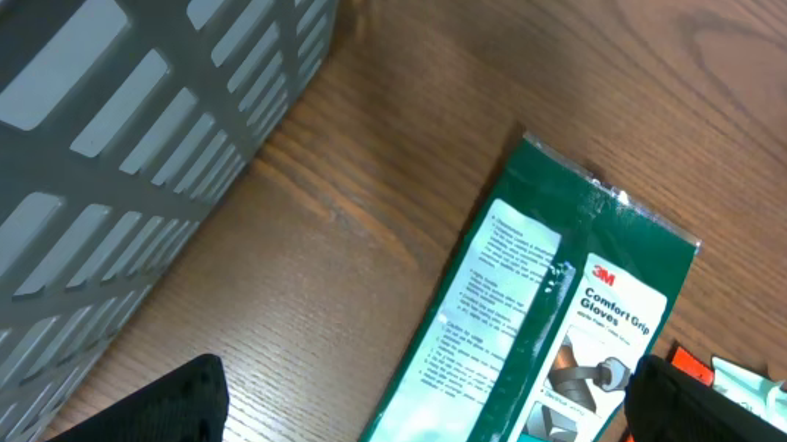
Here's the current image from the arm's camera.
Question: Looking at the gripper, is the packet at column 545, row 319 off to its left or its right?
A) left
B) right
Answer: B) right

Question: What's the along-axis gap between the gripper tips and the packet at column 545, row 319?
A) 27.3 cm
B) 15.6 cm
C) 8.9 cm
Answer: B) 15.6 cm

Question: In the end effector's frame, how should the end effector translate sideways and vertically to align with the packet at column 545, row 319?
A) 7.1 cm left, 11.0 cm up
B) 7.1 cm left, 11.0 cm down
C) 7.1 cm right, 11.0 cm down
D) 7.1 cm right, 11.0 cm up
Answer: C) 7.1 cm right, 11.0 cm down

